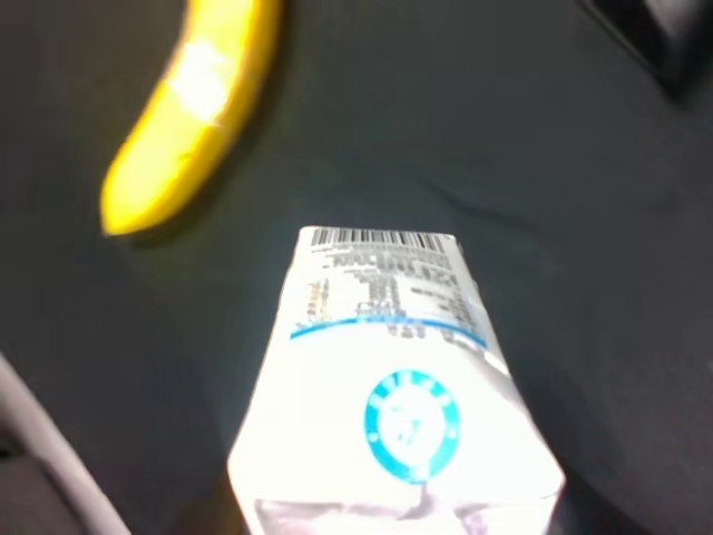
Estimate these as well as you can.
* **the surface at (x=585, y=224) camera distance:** 0.295 meters
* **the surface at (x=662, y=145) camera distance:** 0.286 meters
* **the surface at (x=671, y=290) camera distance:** 0.290 meters
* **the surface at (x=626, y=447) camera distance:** 0.300 meters
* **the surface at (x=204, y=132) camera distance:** 0.309 meters
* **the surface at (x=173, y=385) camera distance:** 0.343 meters
